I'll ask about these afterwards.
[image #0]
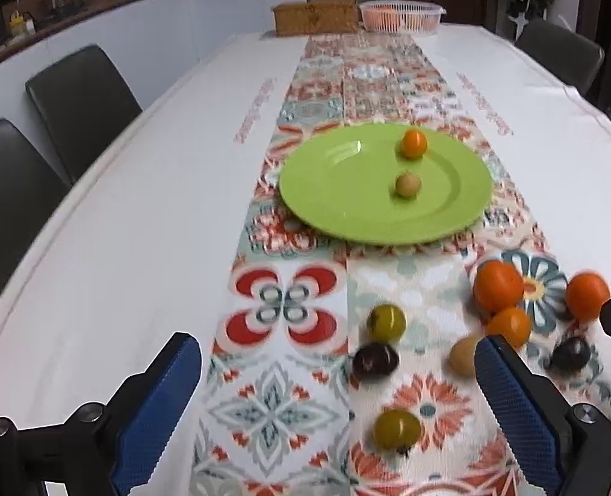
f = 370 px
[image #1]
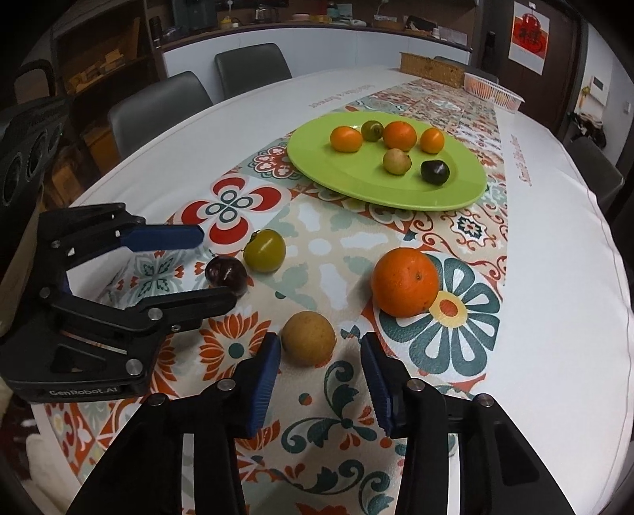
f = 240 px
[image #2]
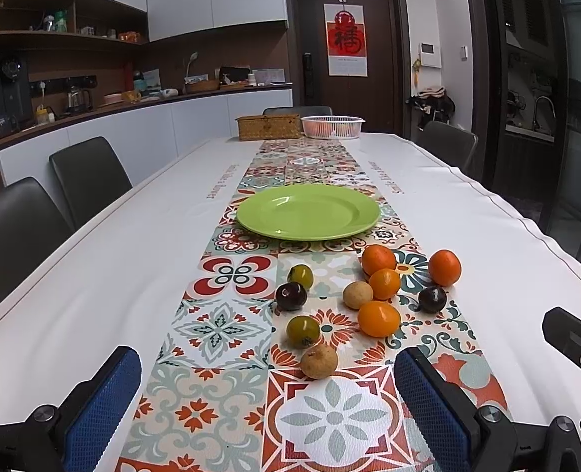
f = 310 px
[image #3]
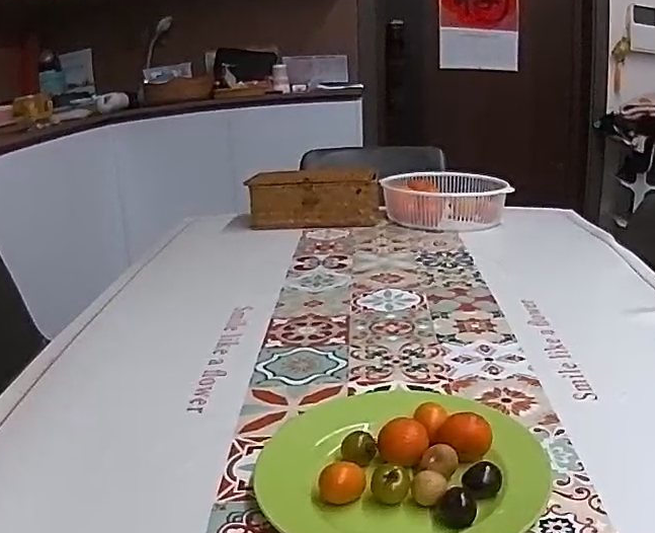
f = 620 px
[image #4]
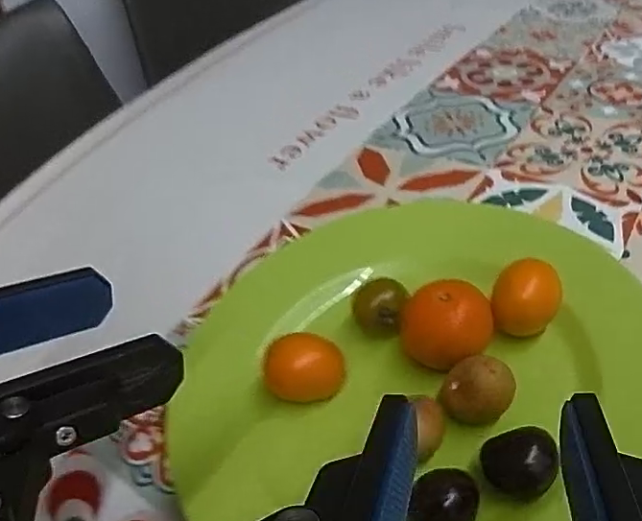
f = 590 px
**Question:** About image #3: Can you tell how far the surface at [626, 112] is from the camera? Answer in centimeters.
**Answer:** about 215.3 cm

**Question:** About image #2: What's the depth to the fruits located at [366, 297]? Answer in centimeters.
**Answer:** about 27.7 cm

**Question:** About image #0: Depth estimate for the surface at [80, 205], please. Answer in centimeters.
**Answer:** about 43.7 cm

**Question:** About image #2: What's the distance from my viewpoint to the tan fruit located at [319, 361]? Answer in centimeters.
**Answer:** about 20.6 cm

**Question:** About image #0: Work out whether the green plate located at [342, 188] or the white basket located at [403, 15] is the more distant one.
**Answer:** the white basket

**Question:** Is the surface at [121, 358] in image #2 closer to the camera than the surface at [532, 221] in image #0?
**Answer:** yes

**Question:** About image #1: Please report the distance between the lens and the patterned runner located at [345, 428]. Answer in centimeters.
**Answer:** about 10.8 cm

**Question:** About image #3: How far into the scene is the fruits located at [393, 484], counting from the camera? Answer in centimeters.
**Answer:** about 40.7 cm

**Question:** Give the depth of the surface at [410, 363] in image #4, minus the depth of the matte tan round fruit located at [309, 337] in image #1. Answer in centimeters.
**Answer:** 14.3 cm

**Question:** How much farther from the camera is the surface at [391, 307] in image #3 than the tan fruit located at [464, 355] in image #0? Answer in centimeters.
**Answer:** 58.8 cm

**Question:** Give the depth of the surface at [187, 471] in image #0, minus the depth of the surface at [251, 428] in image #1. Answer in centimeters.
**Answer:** 13.2 cm

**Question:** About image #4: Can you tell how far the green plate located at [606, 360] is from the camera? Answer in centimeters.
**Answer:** about 22.1 cm

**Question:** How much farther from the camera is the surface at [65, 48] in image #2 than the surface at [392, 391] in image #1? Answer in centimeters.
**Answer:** 112.3 cm

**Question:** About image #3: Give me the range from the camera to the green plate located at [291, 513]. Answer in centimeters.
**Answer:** about 39.6 cm

